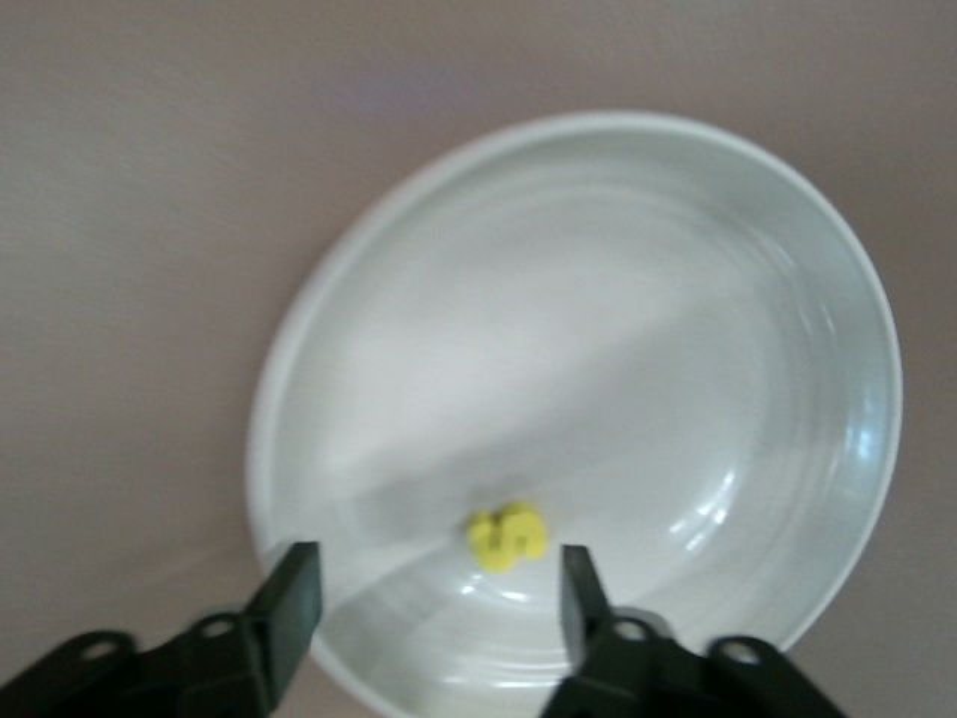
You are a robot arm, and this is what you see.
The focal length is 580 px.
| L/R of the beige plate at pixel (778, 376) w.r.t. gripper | right |
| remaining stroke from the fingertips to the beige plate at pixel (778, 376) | 3.3 cm |
